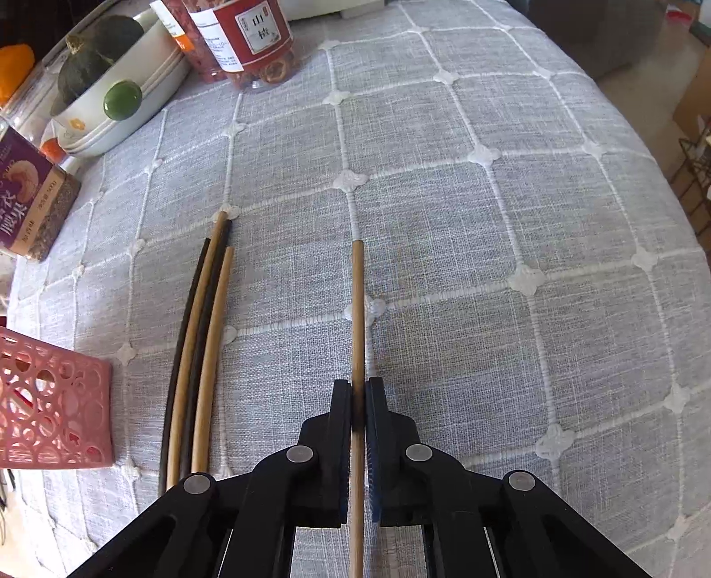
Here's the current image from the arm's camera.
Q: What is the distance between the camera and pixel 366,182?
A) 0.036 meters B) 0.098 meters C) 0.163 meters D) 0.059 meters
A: C
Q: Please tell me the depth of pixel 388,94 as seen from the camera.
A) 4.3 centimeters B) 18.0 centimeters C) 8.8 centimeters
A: B
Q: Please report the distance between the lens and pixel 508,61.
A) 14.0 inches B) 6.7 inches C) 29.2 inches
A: B
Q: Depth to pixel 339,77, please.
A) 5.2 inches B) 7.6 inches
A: B
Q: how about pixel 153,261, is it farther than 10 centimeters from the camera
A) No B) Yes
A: B
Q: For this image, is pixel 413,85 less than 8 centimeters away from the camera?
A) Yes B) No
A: B
